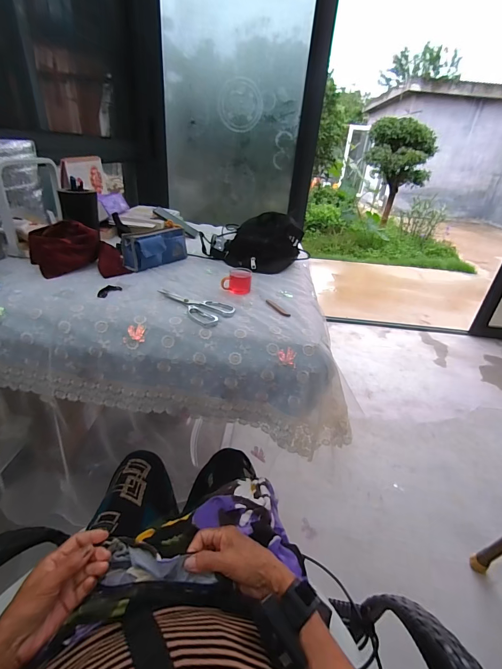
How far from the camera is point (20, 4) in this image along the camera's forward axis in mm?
1830

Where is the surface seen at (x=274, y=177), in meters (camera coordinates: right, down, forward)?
(0.147, -0.990, 1.993)

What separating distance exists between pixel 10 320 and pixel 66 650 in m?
0.518

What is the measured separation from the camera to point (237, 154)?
1.959 meters

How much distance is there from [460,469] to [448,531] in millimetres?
294

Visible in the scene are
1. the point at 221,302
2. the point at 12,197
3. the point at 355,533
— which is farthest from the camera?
the point at 355,533

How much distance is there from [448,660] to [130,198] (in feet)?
7.397

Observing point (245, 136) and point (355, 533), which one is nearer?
point (355, 533)

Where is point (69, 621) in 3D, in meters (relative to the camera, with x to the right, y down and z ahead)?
(-0.216, 0.342, 0.375)

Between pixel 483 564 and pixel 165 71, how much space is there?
8.374ft

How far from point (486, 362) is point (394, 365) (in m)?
0.608

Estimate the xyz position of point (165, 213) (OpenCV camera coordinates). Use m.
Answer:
(-0.311, -0.442, 1.154)

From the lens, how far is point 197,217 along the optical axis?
2.331 meters

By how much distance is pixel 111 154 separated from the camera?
1.820 meters

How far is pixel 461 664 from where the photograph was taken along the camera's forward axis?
0.309 metres

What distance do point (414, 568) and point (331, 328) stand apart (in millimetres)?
1499

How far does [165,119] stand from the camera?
1.821 meters

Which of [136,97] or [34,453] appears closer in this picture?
[34,453]

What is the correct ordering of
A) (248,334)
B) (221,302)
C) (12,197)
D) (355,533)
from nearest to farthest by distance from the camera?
(248,334), (221,302), (12,197), (355,533)

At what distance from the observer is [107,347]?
0.591m

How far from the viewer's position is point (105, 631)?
36.9cm

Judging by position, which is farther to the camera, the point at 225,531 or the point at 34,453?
the point at 34,453

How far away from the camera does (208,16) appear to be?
164.8 centimetres
